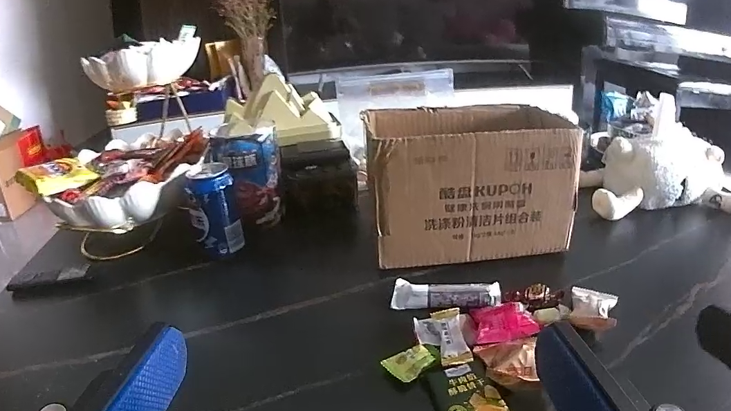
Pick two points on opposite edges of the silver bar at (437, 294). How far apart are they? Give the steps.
Real size ≈ 11.1 cm
Endpoints: (391, 294), (501, 294)
Apparent size = 501 - 391 = 110 px
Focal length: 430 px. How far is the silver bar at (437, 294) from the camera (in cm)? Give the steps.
Depth = focal length × real size / apparent size = 430 × 11.1 / 110 = 43.4 cm
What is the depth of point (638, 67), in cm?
168.7
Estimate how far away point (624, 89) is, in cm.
184.3
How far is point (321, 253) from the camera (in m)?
0.52
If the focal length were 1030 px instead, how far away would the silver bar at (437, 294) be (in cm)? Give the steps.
Depth = focal length × real size / apparent size = 1030 × 11.1 / 110 = 103.9 cm
